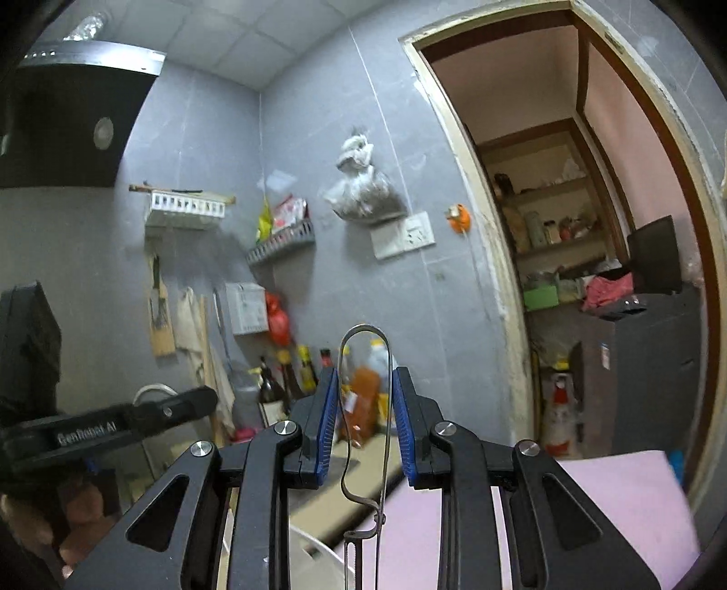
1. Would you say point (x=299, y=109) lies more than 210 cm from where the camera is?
No
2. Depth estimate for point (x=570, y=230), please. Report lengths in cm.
About 143.6 cm
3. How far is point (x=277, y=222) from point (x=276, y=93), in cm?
About 77.4 cm
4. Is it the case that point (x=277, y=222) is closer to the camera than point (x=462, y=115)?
Yes
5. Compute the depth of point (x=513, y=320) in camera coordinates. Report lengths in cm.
About 59.5 cm
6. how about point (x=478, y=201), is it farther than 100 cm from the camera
No
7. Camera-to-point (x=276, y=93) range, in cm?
About 102.7 cm
